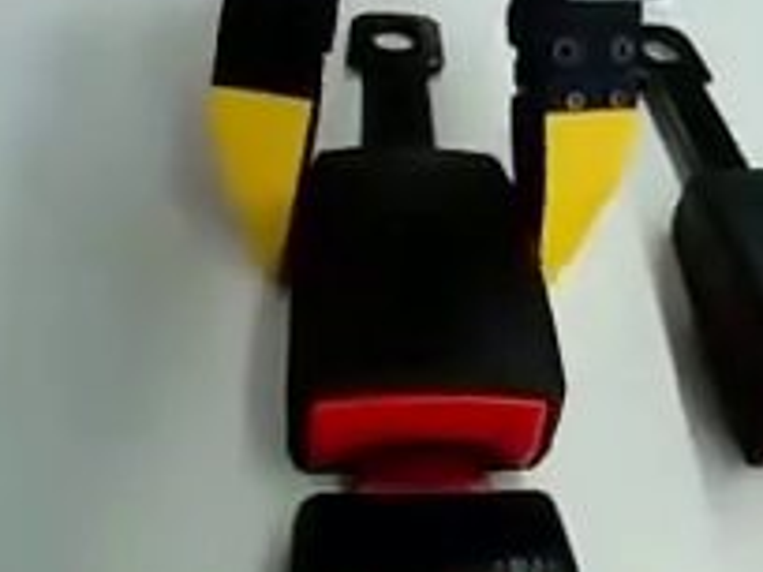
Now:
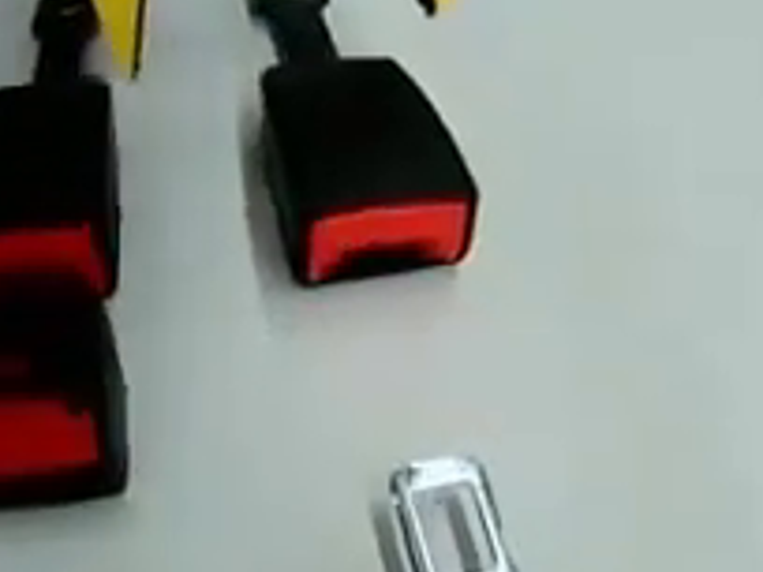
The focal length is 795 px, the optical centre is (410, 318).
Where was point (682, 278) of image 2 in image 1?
out of view
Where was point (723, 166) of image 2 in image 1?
out of view
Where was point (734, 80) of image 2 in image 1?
out of view
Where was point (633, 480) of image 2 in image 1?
out of view
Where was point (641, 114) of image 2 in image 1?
out of view
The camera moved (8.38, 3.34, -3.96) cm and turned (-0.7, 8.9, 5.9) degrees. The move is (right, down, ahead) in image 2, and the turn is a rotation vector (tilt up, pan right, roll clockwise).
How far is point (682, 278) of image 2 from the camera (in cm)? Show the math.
Match in image 1: out of view, so can't triangulate
Depth by eye ~ 24.2 cm
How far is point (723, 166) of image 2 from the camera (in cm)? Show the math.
Match in image 1: out of view, so can't triangulate
Depth by eye ~ 28.1 cm
